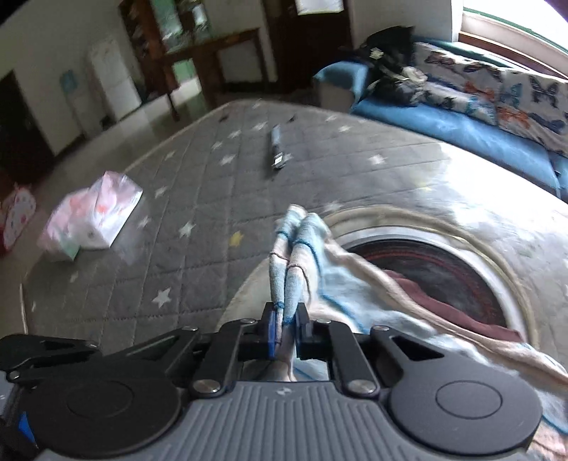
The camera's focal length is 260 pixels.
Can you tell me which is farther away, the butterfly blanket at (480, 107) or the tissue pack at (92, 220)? The more distant is the butterfly blanket.
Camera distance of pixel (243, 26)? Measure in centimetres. 195.3 centimetres, roughly.
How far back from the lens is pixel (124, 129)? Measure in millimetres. 2914 millimetres from the camera.
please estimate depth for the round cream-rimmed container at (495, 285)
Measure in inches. The round cream-rimmed container at (495, 285) sits about 8.1 inches away.
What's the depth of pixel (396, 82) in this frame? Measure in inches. It's about 42.7 inches away.
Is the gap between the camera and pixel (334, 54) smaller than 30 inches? No
